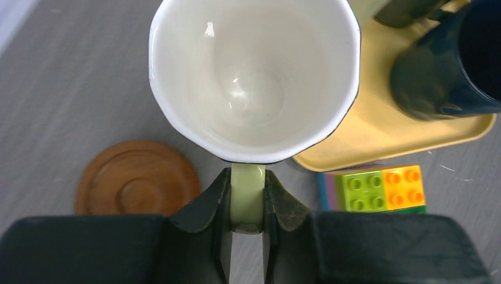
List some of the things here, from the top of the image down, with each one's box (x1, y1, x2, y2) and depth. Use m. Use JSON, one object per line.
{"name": "dark blue mug", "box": [391, 0, 501, 120], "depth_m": 0.182}
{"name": "yellow tray", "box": [294, 20, 496, 172], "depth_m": 0.256}
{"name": "brown wooden coaster", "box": [75, 140, 200, 215], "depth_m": 0.226}
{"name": "colorful toy brick", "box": [318, 165, 425, 213], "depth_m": 0.195}

